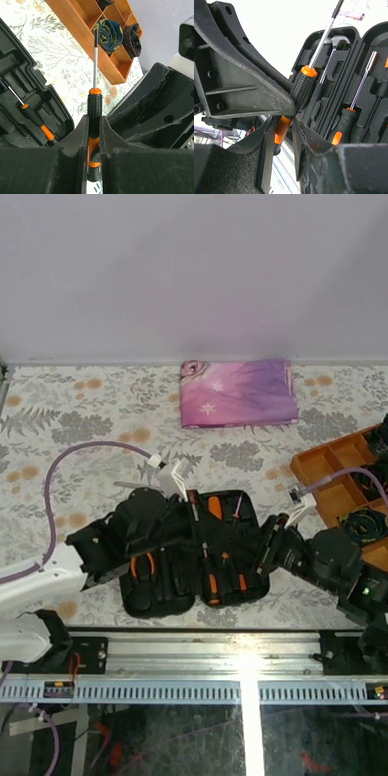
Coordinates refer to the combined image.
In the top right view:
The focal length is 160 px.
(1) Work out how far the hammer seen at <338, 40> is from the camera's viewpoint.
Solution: About 0.315 m.
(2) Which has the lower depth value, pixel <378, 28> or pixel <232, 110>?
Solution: Pixel <232, 110>.
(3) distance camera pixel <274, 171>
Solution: About 0.373 m.
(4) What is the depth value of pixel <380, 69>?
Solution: About 0.246 m.
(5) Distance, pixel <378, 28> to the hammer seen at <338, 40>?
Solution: About 0.075 m.
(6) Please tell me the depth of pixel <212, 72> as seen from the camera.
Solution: About 0.134 m.
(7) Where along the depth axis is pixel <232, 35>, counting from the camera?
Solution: About 0.137 m.
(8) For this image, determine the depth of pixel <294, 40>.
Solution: About 0.474 m.
